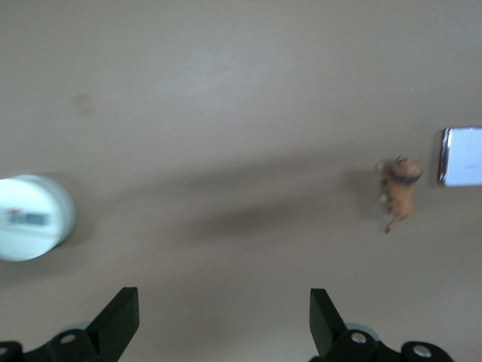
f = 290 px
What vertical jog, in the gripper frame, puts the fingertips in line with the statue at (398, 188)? 0.035 metres up.
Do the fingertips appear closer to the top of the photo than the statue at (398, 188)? No.
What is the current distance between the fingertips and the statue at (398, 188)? Around 0.334 metres.
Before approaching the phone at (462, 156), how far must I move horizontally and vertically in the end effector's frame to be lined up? 0.337 metres right and 0.080 metres up.
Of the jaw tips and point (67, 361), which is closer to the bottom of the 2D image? Point (67, 361).
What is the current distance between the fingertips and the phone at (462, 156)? Around 0.444 metres.
